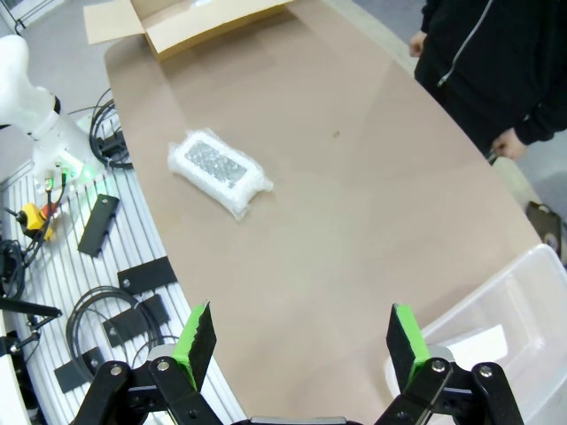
- distance camera to the wrapped clock at [219, 171]: 0.509 m
- camera-to-point at [376, 349] distance: 0.423 m
- range to the point at [447, 135]: 0.526 m
- straight-line distance the point at [348, 369] to the wrapped clock at [219, 171]: 0.361 m
- closest to lens, the point at [151, 104] or the point at [348, 369]: the point at [348, 369]
- camera-to-point at [529, 289] distance: 0.403 m
